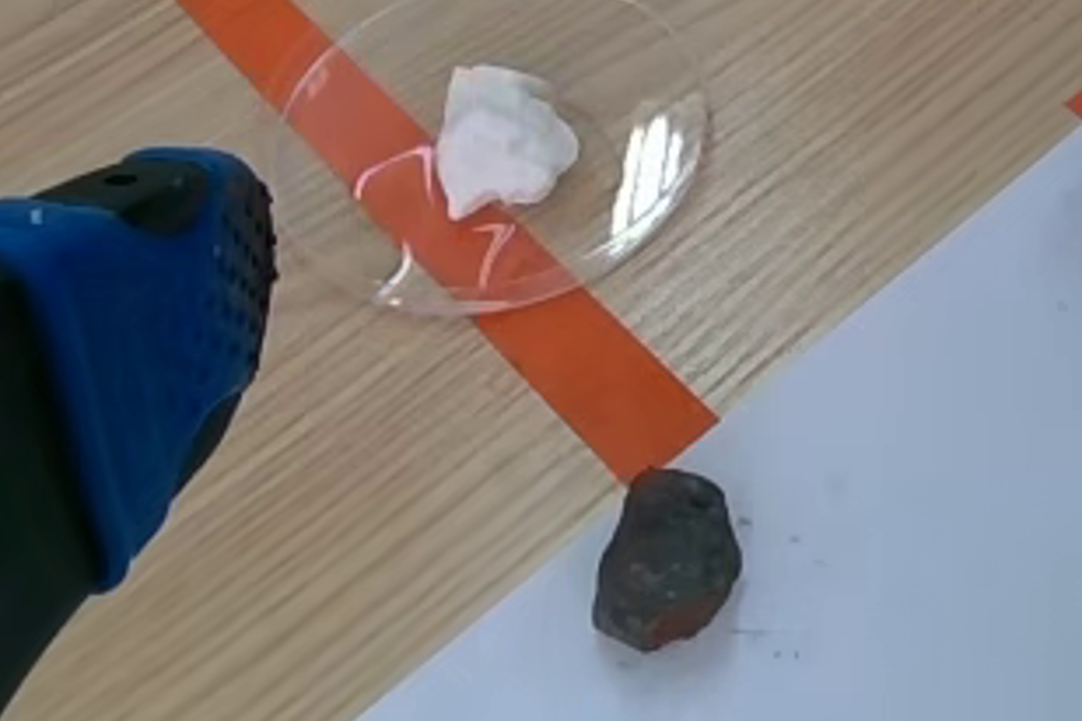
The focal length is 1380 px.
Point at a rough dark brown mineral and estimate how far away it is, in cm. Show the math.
Pixel: (667, 572)
Opposite edges: (637, 649), (704, 480)
Size in pixels = √((704 − 637)² + (649 − 480)²) = 182 px
Actual size ≈ 2.7 cm
Depth = focal length × actual size ÷ size in pixels = 1380 × 2.7 ÷ 182 = 20.5 cm
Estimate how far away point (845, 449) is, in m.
0.23
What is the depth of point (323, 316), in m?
0.26
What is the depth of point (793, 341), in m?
0.24
